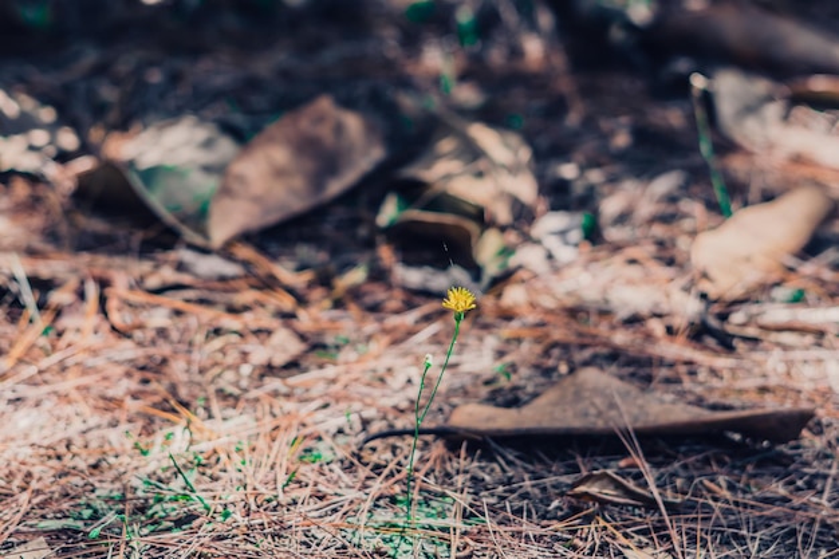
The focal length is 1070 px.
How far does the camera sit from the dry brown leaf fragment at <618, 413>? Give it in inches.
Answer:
Around 16.4 inches.
